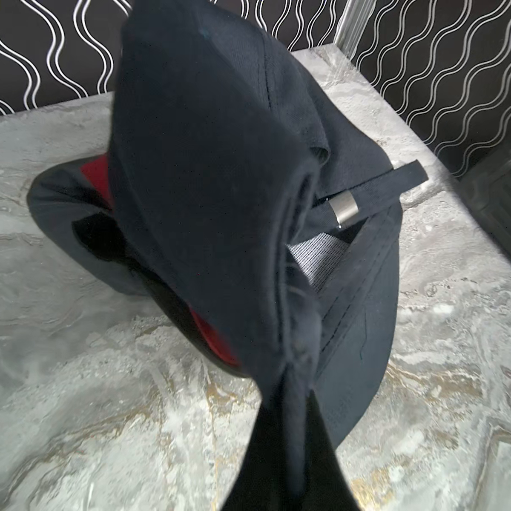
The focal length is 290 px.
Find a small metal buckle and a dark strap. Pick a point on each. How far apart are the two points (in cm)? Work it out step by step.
Small metal buckle: pixel (342, 203), depth ≈ 17.8 cm
Dark strap: pixel (376, 194), depth ≈ 18.7 cm
Gap across the image ≈ 2.5 cm
Depth gap = 18.7 − 17.8 = 0.9 cm
Distance = √(gap across the image² + depth gap²) = √(2.5² + 0.9²) = 2.7 cm
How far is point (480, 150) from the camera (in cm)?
49.3
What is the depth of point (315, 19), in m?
0.513
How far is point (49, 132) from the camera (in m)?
0.320
